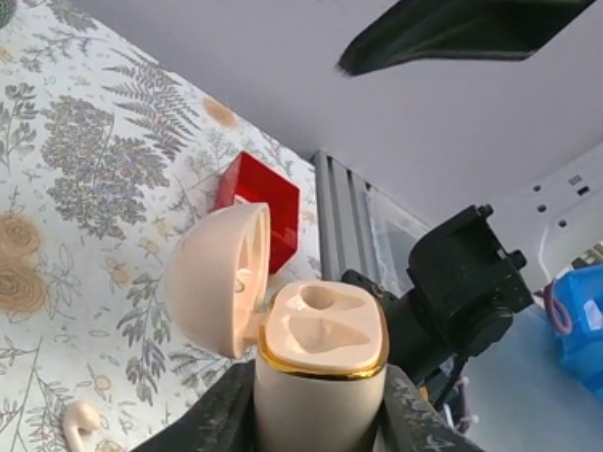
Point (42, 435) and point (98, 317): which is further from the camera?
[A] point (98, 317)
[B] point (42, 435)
[A] point (98, 317)
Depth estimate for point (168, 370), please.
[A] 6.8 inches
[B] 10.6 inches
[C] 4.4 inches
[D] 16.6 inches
[D] 16.6 inches
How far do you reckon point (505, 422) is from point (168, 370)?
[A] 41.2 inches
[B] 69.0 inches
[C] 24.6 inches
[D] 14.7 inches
[D] 14.7 inches
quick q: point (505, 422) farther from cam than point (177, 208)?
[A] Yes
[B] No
[A] Yes
